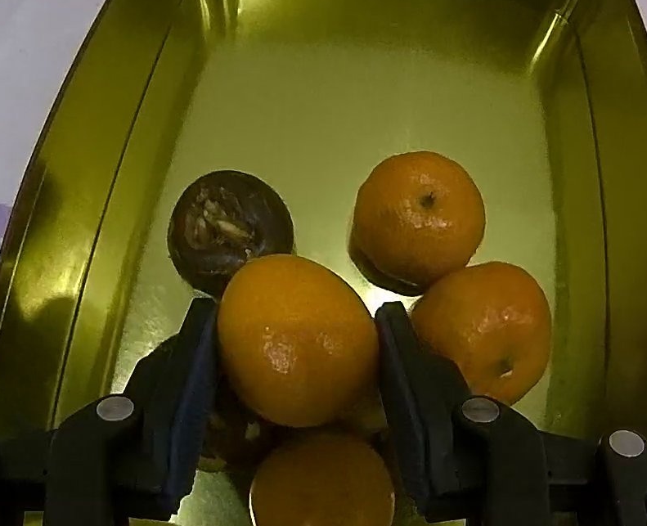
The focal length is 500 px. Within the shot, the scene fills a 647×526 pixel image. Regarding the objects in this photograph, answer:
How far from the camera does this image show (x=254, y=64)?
6.97 inches

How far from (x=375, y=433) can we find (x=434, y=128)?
104mm

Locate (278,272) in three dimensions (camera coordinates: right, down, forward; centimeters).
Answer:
(-1.0, 0.2, 10.9)

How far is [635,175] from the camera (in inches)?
5.40

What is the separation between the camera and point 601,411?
0.14 m

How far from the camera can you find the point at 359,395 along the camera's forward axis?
109 millimetres

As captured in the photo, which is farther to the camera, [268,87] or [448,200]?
[268,87]

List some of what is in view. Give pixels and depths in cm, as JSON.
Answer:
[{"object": "orange", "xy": [298, 341], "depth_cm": 10.2}]

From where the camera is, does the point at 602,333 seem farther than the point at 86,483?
Yes

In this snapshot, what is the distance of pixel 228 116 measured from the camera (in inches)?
6.73

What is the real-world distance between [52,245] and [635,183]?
0.585ft

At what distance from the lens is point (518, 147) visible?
0.554 feet

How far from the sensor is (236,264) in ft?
0.45

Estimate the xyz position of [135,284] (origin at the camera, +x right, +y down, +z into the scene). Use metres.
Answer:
(-0.060, 0.008, 0.154)

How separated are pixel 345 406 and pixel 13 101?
0.584 feet

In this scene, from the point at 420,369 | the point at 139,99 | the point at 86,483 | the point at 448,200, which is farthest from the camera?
the point at 139,99

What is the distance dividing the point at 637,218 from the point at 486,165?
5.7 centimetres

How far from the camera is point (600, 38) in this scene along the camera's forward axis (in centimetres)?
15.8
